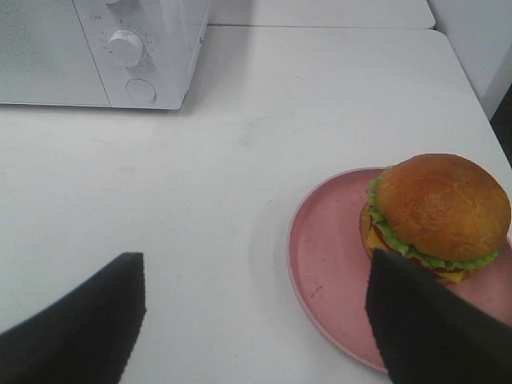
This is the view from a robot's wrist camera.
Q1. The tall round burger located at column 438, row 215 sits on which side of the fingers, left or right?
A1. right

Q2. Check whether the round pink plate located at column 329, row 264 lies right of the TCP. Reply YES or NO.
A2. YES

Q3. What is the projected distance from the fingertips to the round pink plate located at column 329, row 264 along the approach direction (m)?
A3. 0.229 m

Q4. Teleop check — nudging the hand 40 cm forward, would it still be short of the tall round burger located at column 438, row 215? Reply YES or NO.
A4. NO

